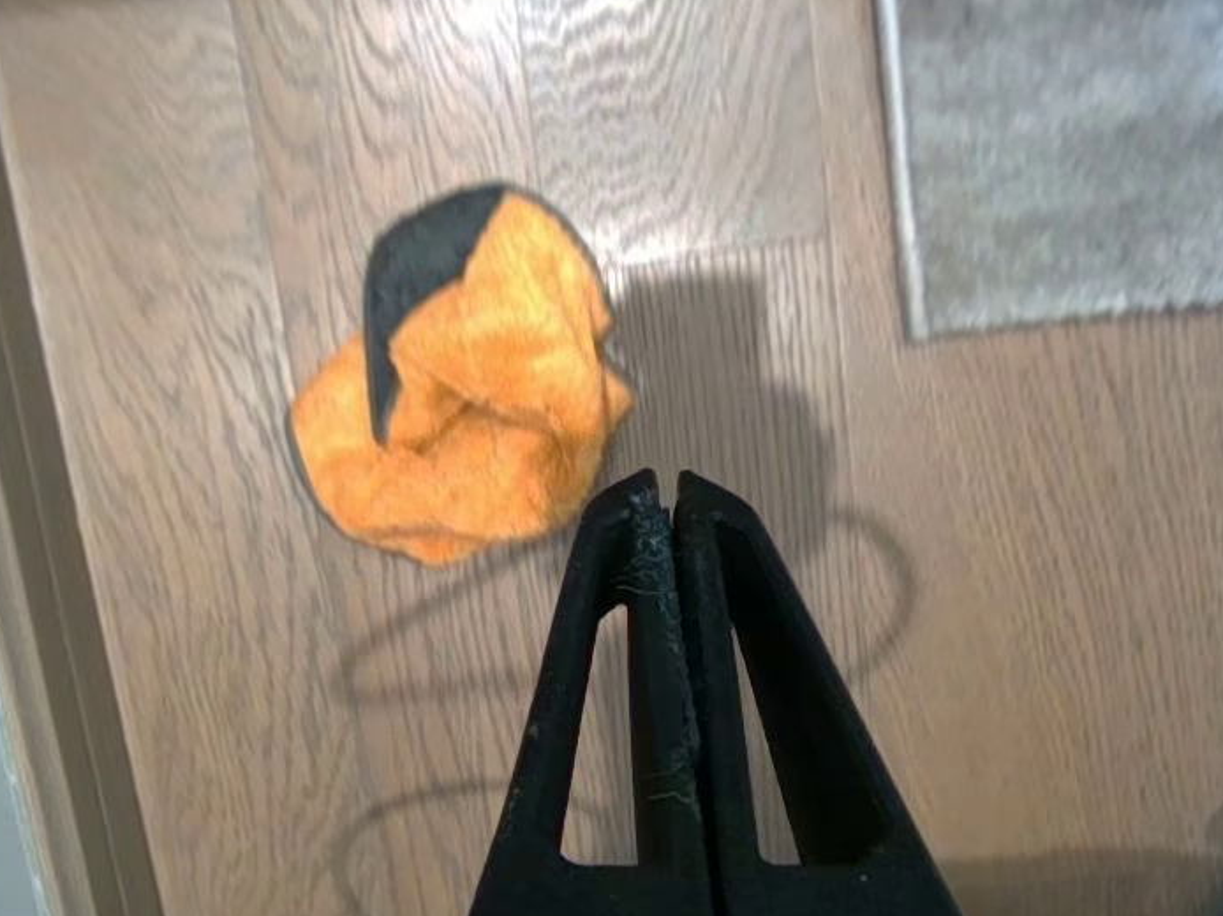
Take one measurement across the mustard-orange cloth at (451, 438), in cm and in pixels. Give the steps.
Real size ≈ 15.9 cm
Edges: (349, 534), (605, 294)
Size in the image = sqrt((605 - 349)^2 + (534 - 294)^2) = 351 px
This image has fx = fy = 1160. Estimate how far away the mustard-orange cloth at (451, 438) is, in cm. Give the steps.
Distance = focal length * real size / size in the image = 1160 * 15.9 / 351 = 52.5 cm
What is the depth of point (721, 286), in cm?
52.9
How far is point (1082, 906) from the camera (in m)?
0.583
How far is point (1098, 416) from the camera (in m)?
0.535
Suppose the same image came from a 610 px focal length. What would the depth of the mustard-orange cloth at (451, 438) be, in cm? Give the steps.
Distance = focal length * real size / size in the image = 610 * 15.9 / 351 = 27.6 cm
